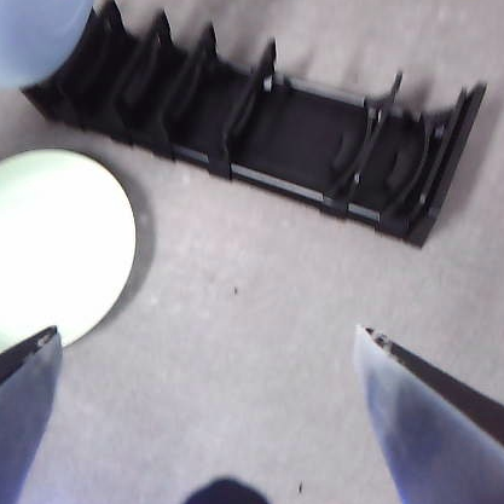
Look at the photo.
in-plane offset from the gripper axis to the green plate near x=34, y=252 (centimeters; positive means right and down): [-17.8, 13.3]
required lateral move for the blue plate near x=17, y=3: left
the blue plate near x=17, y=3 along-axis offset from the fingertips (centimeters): 26.6
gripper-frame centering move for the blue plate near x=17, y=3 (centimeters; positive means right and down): [-12.8, -8.5]
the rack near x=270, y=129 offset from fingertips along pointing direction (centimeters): 40.7
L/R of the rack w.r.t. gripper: right
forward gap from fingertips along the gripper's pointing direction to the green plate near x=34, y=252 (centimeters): 37.3
